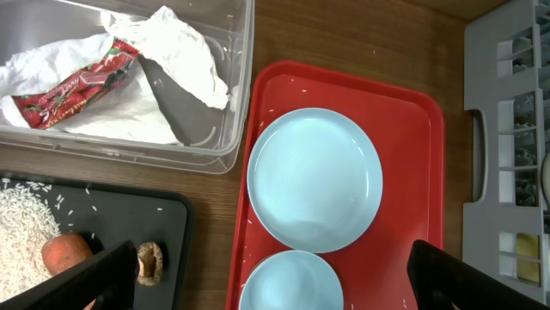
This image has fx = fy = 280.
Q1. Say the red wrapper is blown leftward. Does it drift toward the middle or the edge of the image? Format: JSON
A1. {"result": "the edge"}

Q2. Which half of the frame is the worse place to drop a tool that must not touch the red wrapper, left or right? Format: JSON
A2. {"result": "left"}

